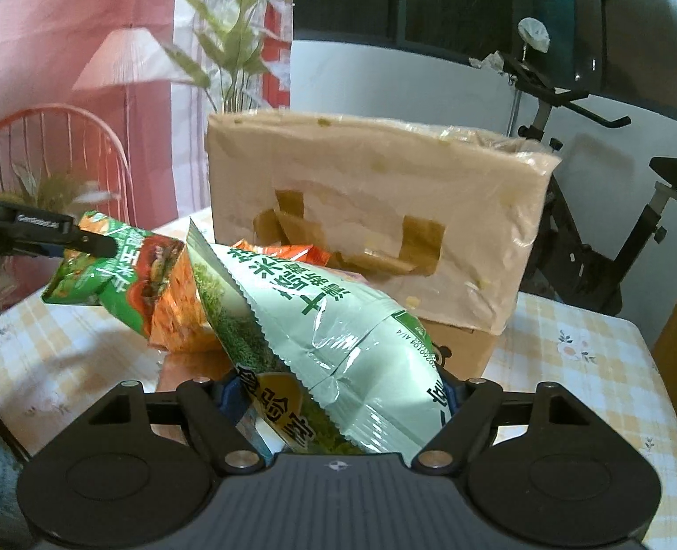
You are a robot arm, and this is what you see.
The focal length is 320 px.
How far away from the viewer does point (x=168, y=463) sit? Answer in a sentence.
Looking through the camera, point (x=168, y=463) is about 4.9 cm away.
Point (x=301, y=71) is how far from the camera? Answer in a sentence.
From where the picture was taken, point (x=301, y=71) is about 104.1 cm away.
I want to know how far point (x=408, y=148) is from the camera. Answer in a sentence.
The distance from the camera to point (x=408, y=148) is 18.7 cm.
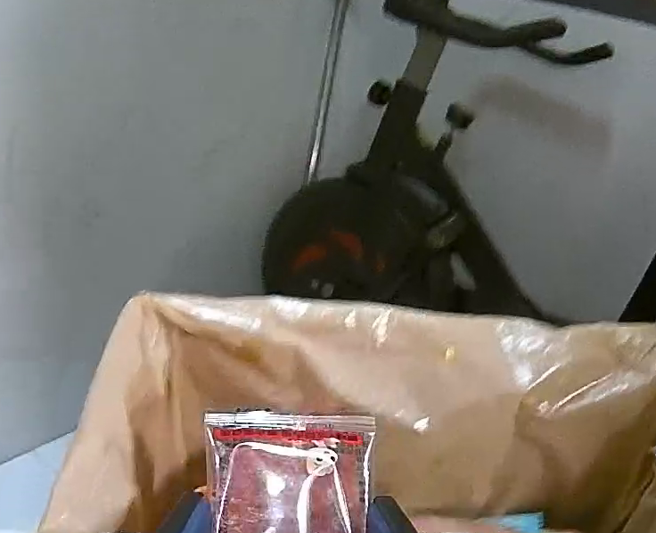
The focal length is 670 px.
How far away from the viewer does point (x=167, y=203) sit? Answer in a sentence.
Looking through the camera, point (x=167, y=203) is about 134.6 cm away.
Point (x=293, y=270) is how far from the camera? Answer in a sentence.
From where the picture was taken, point (x=293, y=270) is about 150.3 cm away.
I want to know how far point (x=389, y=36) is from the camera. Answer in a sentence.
The distance from the camera to point (x=389, y=36) is 158.5 cm.
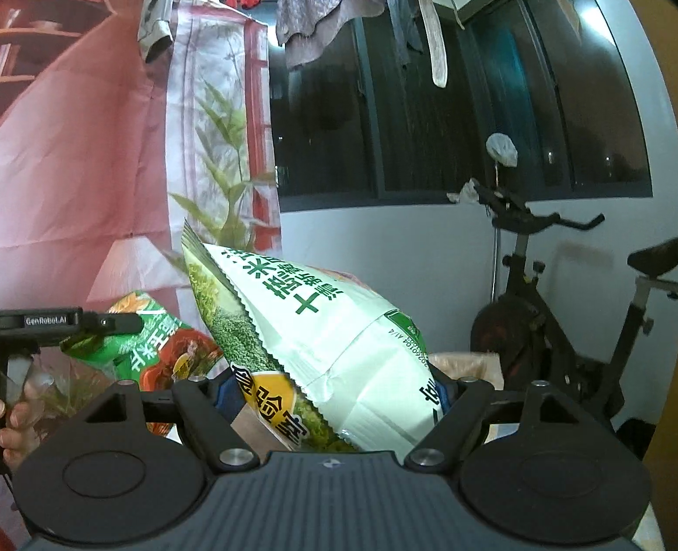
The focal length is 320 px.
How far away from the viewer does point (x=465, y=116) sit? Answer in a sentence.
Looking through the camera, point (x=465, y=116) is about 167.4 cm away.
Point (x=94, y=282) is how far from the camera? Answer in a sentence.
From where the picture was taken, point (x=94, y=282) is about 51.4 cm away.
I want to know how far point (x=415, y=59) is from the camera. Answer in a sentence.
The distance from the camera to point (x=415, y=59) is 107.7 cm.
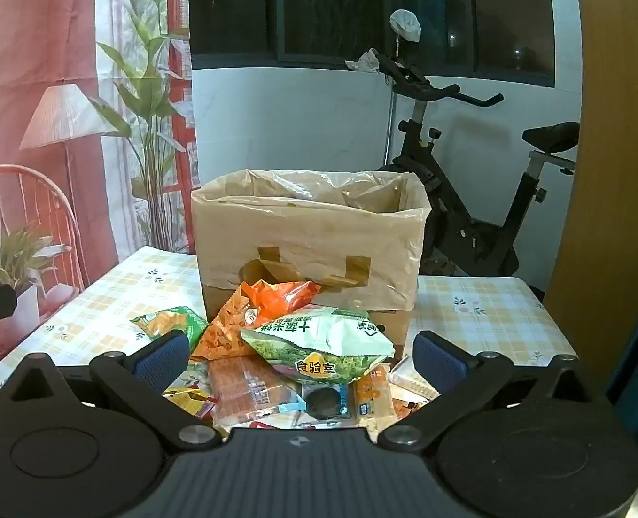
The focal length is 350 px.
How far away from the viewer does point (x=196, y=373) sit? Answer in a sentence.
Looking through the camera, point (x=196, y=373) is about 44.7 cm away.
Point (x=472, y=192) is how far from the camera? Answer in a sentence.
From where the picture was taken, point (x=472, y=192) is about 155.1 cm away.
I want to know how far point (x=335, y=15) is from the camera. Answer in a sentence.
The distance from the camera to point (x=335, y=15) is 154.9 cm.
